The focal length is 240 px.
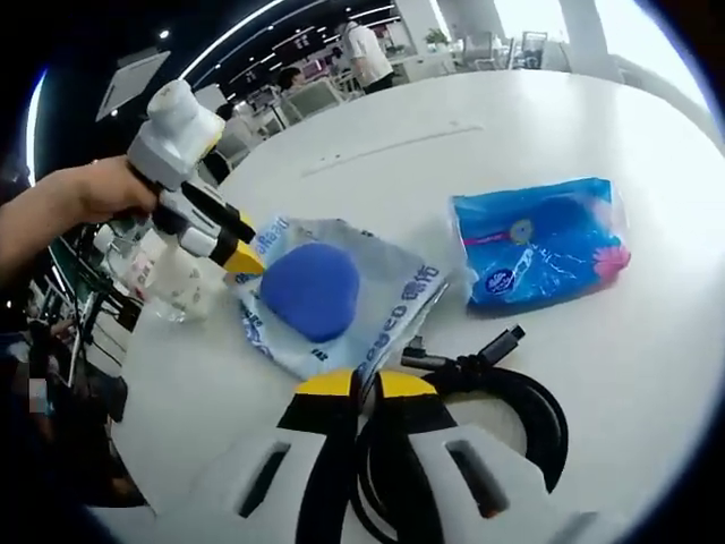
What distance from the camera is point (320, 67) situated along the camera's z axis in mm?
2111

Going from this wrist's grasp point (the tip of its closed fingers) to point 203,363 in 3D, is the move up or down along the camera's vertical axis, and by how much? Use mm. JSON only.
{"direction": "down", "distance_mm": 46}

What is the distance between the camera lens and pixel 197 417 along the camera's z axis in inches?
6.07

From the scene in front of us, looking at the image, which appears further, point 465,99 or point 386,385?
point 465,99

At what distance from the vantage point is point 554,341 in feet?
0.326

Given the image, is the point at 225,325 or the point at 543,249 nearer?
the point at 543,249

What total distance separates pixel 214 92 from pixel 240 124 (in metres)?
2.093

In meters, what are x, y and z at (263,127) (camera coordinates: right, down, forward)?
(-1.322, -1.804, 2.503)

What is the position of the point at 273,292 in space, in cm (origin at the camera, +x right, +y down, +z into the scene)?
(-8.0, 2.2, 19.5)

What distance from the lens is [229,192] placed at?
1.793 ft

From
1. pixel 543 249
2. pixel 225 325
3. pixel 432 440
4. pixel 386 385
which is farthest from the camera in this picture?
pixel 225 325

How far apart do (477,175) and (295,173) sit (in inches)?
12.45

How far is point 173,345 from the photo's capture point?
9.37 inches

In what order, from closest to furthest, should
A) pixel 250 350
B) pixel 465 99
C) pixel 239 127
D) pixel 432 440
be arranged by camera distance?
pixel 432 440 < pixel 250 350 < pixel 465 99 < pixel 239 127

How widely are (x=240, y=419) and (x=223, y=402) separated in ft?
0.096

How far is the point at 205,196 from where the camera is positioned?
188 millimetres

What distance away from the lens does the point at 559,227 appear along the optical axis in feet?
0.389

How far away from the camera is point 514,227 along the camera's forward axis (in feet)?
0.424

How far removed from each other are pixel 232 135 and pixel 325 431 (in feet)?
9.778

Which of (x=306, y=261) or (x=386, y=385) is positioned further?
(x=306, y=261)

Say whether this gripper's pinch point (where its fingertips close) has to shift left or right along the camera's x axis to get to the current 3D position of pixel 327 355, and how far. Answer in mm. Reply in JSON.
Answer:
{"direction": "left", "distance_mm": 36}

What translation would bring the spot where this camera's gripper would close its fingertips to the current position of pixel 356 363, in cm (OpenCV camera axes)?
(-1.7, 0.3, 1.0)

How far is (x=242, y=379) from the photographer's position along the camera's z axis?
0.166 metres

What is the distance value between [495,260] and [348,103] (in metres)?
0.821

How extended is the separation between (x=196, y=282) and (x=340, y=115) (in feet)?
2.023

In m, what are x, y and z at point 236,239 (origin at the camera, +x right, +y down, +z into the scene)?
(-0.118, -0.025, 0.195)

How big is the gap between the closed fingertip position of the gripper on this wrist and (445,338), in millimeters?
39
